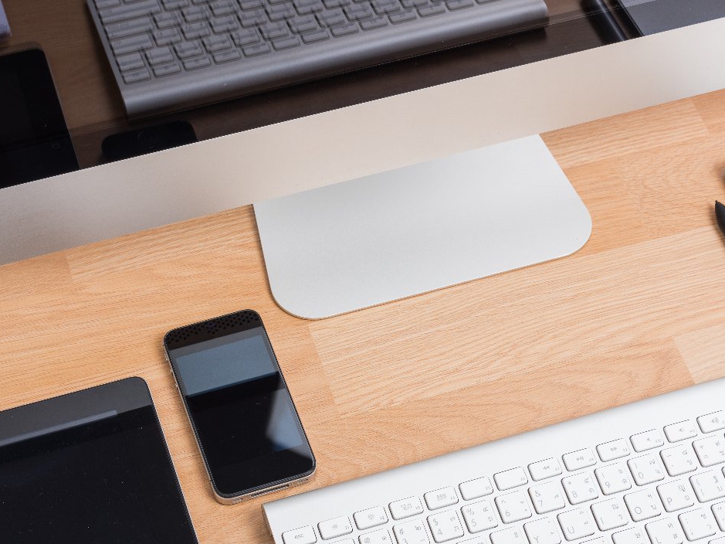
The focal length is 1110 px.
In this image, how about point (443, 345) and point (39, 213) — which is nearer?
point (39, 213)

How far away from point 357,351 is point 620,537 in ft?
0.66

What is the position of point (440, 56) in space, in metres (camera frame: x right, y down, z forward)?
(0.05, -0.13, 0.66)

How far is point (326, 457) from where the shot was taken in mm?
695

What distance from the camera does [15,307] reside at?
0.74 metres

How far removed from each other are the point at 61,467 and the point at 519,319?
0.32 m

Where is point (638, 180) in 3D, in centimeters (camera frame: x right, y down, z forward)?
(20, -7, 82)

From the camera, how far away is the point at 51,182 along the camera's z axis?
0.61 meters

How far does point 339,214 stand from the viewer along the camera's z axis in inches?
30.4

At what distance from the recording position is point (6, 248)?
2.10 ft

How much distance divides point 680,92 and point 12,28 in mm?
441

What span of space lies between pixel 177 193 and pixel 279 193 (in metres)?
0.07

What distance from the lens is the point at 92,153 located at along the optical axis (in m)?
0.61

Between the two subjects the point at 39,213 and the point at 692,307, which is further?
the point at 692,307

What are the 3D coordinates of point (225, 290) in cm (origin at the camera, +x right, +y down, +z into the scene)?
(-9, 1, 75)

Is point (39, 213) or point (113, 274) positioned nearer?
point (39, 213)

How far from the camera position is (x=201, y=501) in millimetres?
670

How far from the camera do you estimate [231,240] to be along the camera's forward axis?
0.77 meters

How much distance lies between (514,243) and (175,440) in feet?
0.89

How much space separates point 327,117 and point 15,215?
19 cm

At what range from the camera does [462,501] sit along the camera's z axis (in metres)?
0.67
